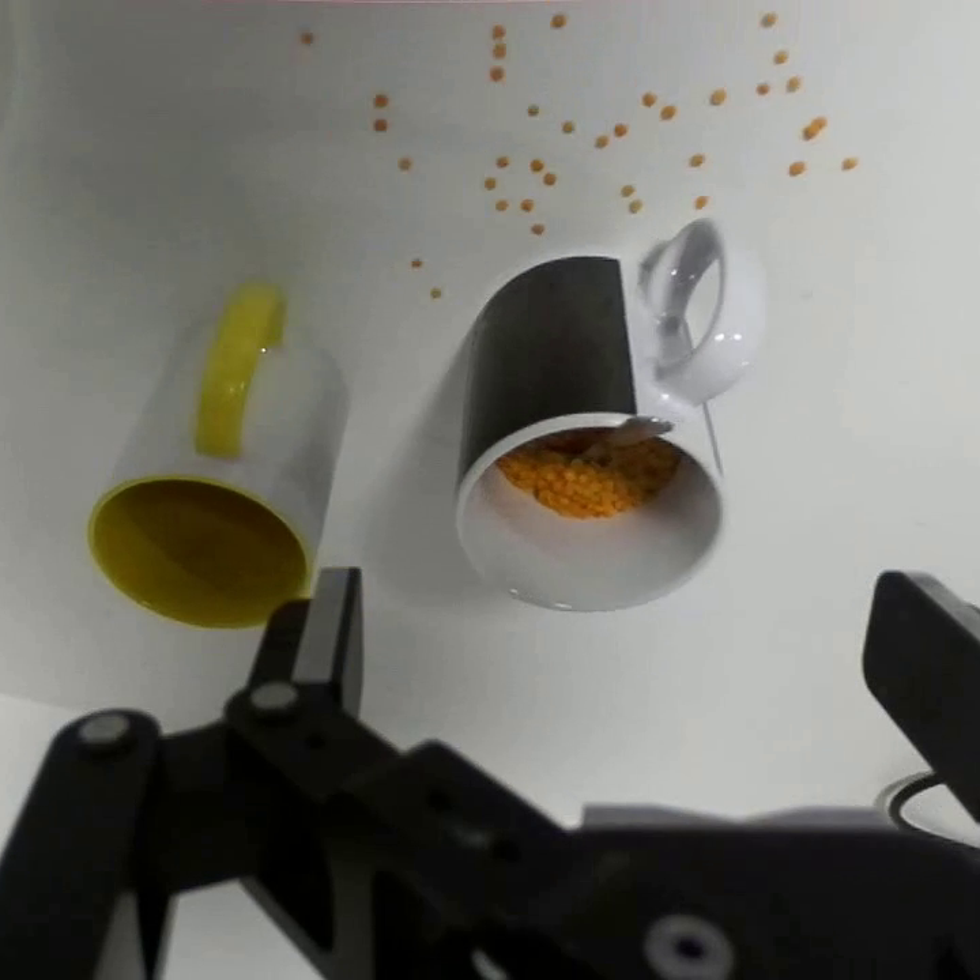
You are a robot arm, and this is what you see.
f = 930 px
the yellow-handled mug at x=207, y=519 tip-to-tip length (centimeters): 12
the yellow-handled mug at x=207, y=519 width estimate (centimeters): 7
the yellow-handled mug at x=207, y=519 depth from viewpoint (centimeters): 36
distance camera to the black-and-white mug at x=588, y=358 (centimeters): 30
